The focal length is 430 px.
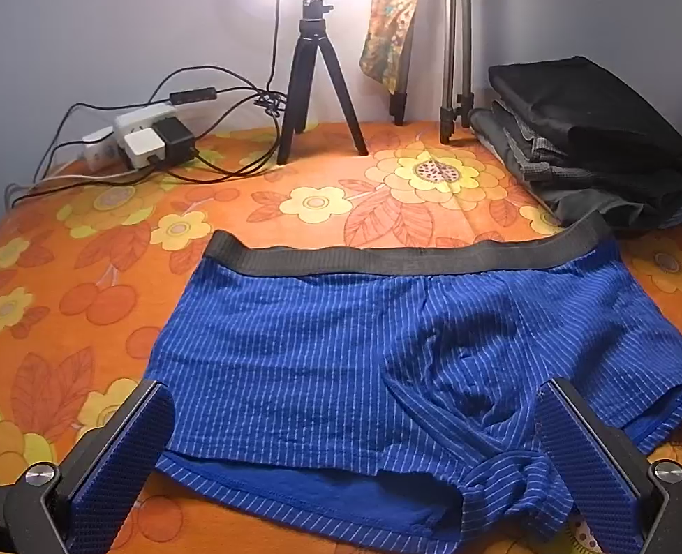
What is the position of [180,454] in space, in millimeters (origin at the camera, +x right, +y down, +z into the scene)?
(-95, 106, 227)

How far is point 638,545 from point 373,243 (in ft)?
1.13

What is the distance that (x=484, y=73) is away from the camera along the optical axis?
58.0 cm

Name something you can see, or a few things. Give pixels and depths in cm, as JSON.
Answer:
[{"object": "small tripod", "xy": [304, 72], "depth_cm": 46.9}, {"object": "tall tripod", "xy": [448, 3], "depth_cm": 45.0}, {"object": "orange flowered tablecloth", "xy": [36, 324], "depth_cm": 31.4}]

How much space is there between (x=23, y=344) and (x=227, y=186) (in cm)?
28.4

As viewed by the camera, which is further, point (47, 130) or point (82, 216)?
point (47, 130)

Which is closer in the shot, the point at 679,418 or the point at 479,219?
the point at 679,418

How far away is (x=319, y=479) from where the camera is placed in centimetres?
21.8

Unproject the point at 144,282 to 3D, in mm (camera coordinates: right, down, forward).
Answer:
(-174, 7, 353)

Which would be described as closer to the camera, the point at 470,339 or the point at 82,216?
the point at 470,339

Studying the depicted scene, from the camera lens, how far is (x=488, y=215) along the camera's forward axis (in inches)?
16.47

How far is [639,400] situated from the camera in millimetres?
229

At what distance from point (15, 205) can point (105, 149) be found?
0.569ft

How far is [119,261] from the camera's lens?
378 mm

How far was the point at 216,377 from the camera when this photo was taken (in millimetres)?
270

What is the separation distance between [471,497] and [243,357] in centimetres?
17.2

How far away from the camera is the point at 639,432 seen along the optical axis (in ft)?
0.71

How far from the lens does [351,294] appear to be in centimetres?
32.4
